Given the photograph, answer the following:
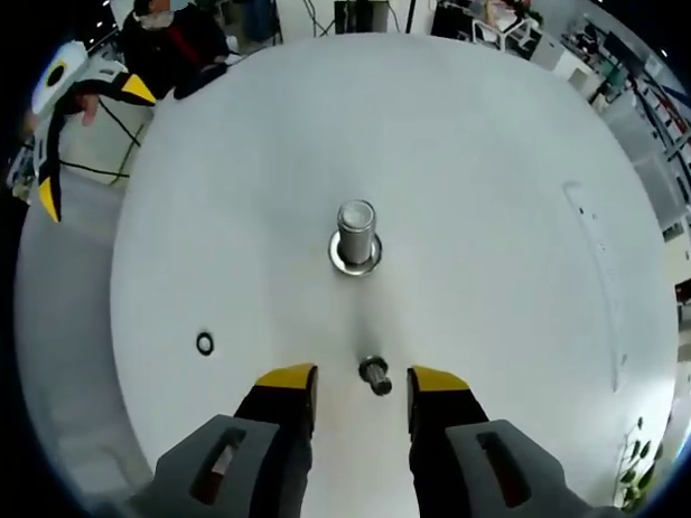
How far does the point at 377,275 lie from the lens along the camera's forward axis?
17.1 cm

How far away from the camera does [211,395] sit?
0.14 metres

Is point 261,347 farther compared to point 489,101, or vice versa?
point 489,101

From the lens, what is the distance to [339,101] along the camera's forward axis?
0.772 feet

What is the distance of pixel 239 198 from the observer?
0.644ft

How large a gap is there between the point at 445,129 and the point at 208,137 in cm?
27.7

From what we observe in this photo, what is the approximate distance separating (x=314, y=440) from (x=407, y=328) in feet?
0.35

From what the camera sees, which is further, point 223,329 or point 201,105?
point 201,105

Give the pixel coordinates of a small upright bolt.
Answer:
(374, 373)

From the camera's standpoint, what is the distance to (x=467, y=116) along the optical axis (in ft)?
0.74

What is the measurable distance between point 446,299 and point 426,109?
0.719 ft

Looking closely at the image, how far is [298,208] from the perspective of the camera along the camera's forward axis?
190 millimetres

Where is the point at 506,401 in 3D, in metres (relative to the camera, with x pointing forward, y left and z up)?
(0.134, -0.131, -0.115)

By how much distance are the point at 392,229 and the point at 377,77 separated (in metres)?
0.24

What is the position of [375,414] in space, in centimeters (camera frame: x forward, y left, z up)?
(14.0, -2.1, -10.9)

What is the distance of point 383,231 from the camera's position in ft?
0.59

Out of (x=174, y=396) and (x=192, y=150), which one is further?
(x=192, y=150)

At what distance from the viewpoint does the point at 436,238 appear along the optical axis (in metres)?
0.18

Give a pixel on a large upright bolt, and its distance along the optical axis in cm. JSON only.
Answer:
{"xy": [356, 236], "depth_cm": 11.7}
